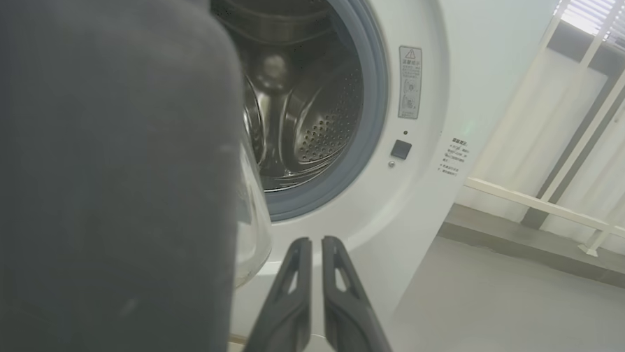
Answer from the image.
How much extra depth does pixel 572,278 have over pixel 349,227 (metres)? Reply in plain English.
The additional distance from the camera to pixel 572,278, beyond pixel 349,227, is 0.940 metres.
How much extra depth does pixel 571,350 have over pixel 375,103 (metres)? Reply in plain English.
The additional distance from the camera to pixel 571,350, beyond pixel 375,103, is 0.535 metres.
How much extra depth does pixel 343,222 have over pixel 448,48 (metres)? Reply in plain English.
The additional distance from the camera to pixel 343,222, beyond pixel 448,48, is 0.096 metres.
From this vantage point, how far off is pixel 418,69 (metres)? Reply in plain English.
From the look of it, pixel 418,69 is 0.416 metres from the camera.
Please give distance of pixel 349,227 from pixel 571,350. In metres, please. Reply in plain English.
Measured in 3D, the distance from pixel 349,227 to pixel 571,350 is 0.993 metres.
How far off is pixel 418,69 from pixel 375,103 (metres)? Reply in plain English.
Measured in 3D, the distance from pixel 375,103 to pixel 418,69 is 0.063 metres.
